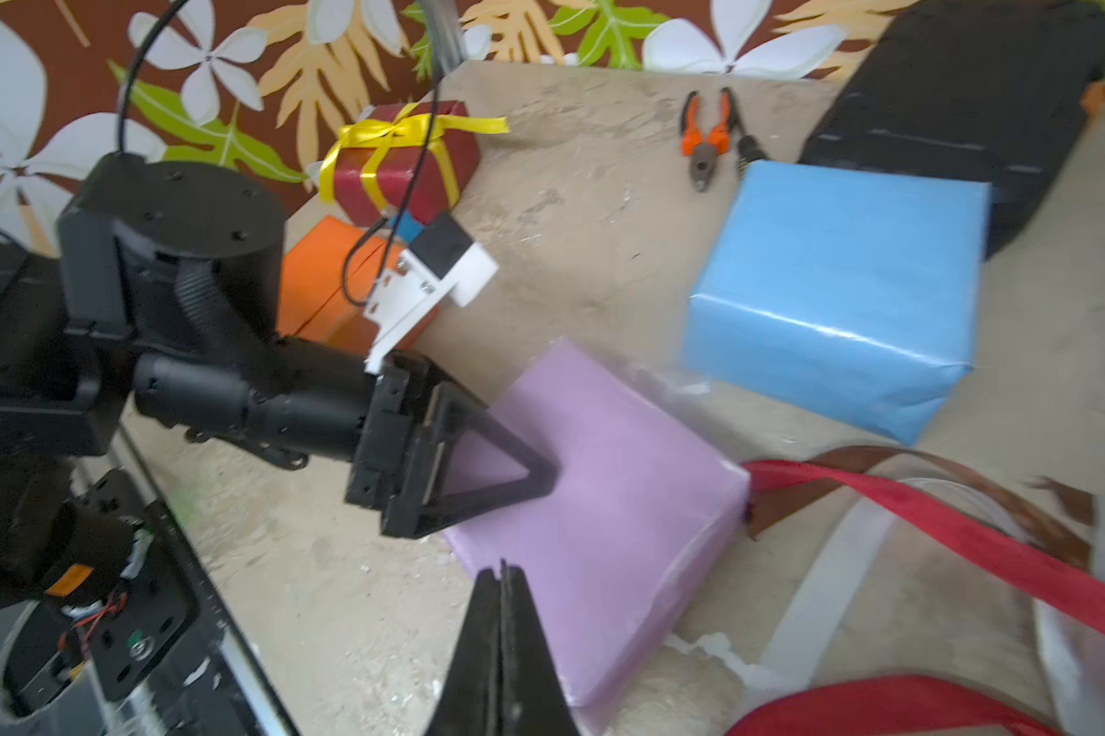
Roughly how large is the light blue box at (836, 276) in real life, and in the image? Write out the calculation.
Actual size ~ 15.0 cm
Edges: (822, 414), (847, 170)
Size in the image = sqrt((847 - 822)**2 + (414 - 170)**2) = 245 px
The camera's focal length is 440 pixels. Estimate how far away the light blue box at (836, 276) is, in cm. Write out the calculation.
Depth = focal length * actual size / size in the image = 440 * 15.0 / 245 = 26.9 cm
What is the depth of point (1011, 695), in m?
0.200
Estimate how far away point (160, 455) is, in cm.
43.9
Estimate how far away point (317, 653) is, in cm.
29.6
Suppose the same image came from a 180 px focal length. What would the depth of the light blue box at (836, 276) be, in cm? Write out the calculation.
Depth = focal length * actual size / size in the image = 180 * 15.0 / 245 = 11.0 cm
